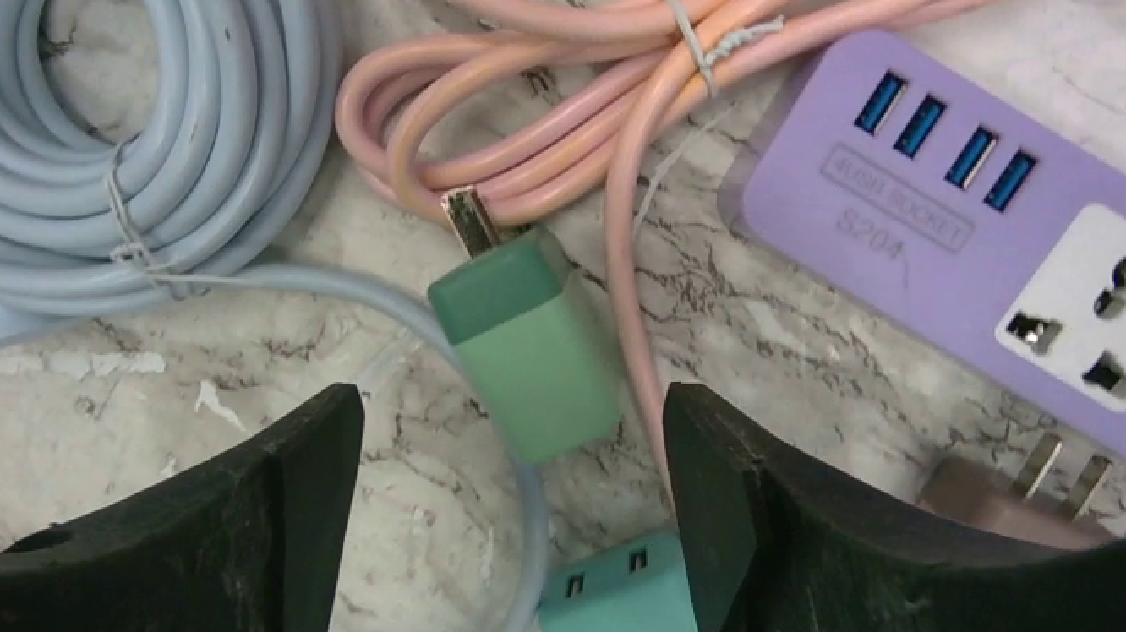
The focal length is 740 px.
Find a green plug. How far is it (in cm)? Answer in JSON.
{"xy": [535, 345], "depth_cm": 15.2}
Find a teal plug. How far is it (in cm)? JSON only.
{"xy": [614, 610], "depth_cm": 17.8}
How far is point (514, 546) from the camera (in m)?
0.20
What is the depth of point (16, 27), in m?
0.17
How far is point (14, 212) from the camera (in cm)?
16.4
